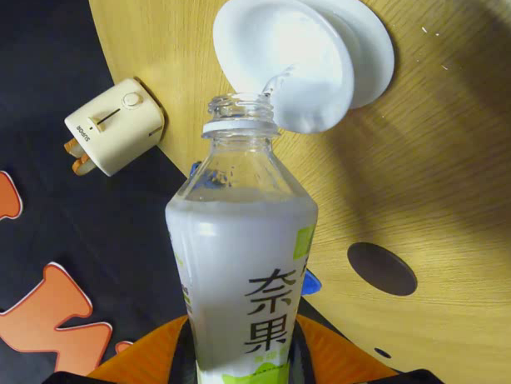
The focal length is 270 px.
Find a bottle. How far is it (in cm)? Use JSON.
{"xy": [240, 262], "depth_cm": 8.2}
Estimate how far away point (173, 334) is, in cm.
11.1
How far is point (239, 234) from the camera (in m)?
0.079
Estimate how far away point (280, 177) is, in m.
0.092
